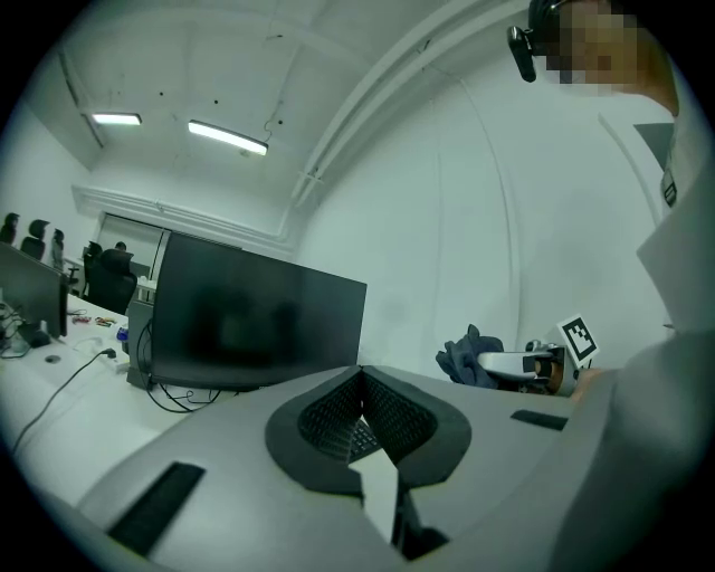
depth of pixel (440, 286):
64.1 cm
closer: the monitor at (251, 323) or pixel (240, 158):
the monitor at (251, 323)
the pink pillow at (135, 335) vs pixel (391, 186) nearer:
pink pillow not found
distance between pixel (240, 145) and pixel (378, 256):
230.4 cm
